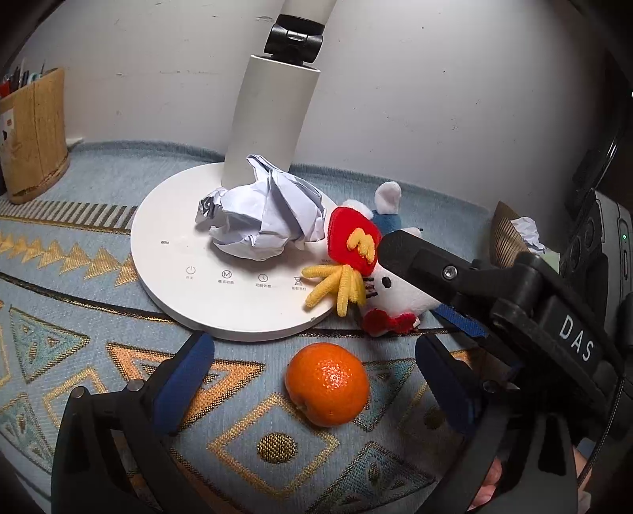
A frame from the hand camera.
### Which is nearer to the camera, would you say: the point at (306,338) or the point at (309,409)?
The point at (309,409) is the nearer one.

### Which is closer to where the photo was taken from, the point at (267,449) or the point at (471,325)?
Looks like the point at (267,449).

### From where this photo was taken, how far away is the point at (180,374)?
Roughly 0.076m from the viewpoint.

### Which object has the greater depth, the point at (170,422) or the point at (251,289)?
Probably the point at (251,289).

